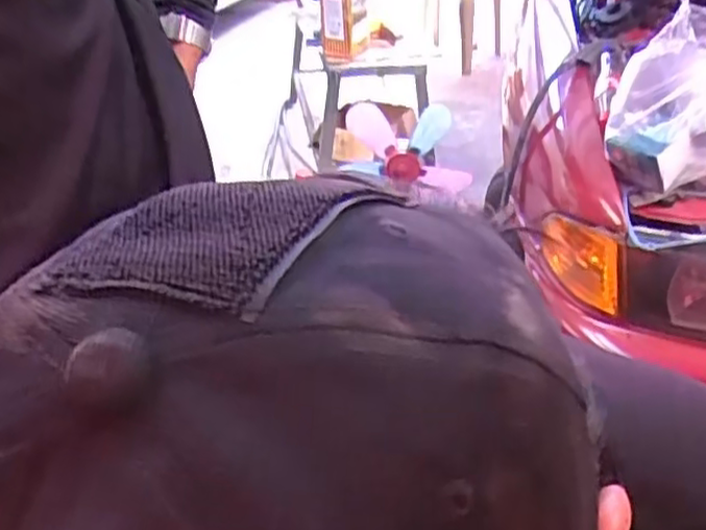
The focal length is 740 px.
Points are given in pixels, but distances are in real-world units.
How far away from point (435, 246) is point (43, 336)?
0.086 meters

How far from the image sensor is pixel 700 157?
91.1 cm

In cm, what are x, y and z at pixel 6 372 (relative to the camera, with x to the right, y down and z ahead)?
(-6.6, 2.1, 15.5)

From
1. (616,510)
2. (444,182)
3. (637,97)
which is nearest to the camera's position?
(616,510)

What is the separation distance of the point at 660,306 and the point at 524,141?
390 mm

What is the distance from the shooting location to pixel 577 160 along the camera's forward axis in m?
1.372

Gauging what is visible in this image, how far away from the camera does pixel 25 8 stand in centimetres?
60.0

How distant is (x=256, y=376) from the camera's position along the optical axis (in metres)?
0.139

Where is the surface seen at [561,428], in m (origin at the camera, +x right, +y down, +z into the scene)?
(0.048, 0.037, 0.163)

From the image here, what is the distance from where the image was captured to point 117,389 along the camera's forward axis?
0.138 m

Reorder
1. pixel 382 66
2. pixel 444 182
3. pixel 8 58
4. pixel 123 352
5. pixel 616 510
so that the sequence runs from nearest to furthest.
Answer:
pixel 123 352 → pixel 616 510 → pixel 8 58 → pixel 444 182 → pixel 382 66

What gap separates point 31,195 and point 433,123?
1034 millimetres

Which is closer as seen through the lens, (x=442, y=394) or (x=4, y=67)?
(x=442, y=394)

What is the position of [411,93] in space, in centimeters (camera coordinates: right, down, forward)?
(18.5, -52.5, 229.8)

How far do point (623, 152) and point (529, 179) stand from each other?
467mm

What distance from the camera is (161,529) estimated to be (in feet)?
0.422

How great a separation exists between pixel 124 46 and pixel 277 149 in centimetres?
216.8

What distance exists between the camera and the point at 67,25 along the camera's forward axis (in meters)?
0.627

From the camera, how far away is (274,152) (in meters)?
2.845

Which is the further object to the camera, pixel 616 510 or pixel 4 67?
pixel 4 67

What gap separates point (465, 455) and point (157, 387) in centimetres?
5.8

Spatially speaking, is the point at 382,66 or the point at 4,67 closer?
the point at 4,67

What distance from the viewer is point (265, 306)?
0.145m
